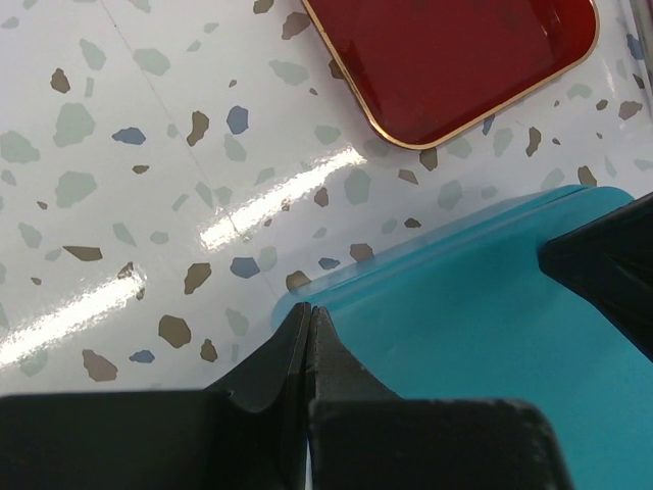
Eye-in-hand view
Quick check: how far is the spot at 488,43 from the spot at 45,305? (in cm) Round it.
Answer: 29 cm
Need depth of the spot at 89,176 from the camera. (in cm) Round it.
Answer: 20 cm
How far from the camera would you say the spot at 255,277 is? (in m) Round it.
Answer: 0.22 m
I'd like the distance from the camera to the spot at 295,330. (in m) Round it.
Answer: 0.11 m
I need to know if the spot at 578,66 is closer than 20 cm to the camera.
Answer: no
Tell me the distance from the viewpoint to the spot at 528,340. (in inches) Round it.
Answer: 7 in
